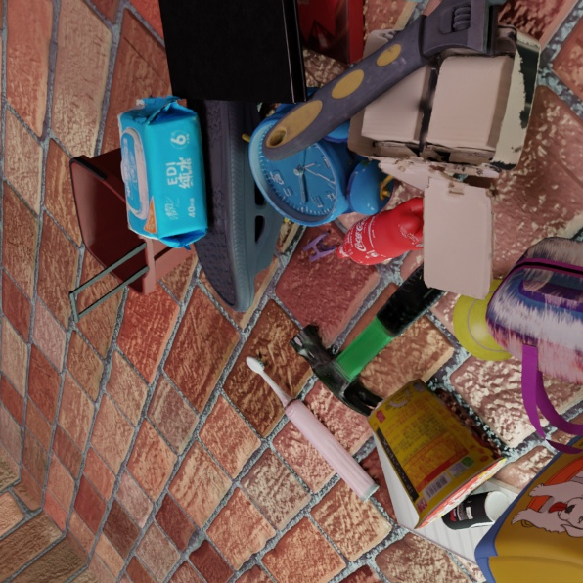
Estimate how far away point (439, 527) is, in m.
0.947
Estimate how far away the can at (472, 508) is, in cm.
88.8
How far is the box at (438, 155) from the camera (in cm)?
65.3
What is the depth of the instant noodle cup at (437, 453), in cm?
85.6
